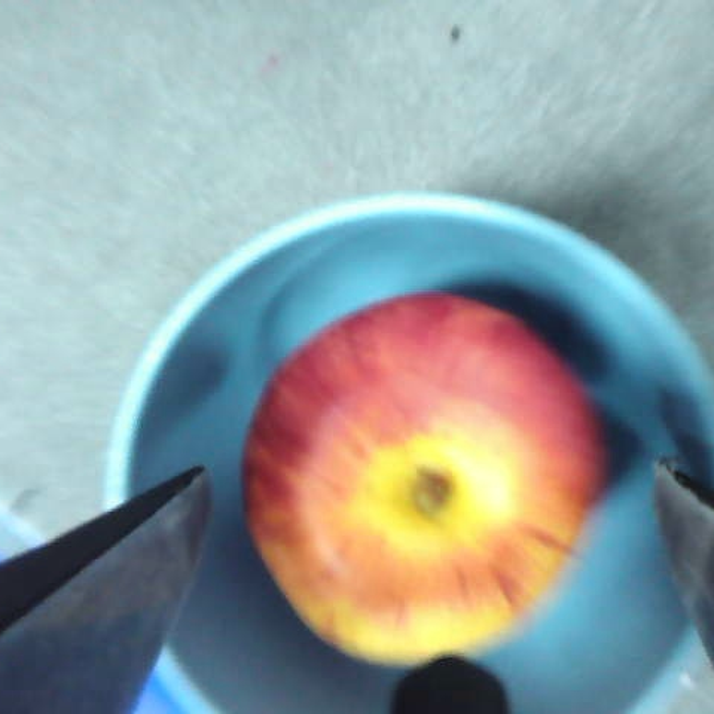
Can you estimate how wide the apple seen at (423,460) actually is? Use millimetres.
About 65 millimetres

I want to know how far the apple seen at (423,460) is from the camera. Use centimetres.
About 12.3 centimetres

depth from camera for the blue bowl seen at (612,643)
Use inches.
About 5.6 inches

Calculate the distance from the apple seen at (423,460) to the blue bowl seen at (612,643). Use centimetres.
About 6.0 centimetres

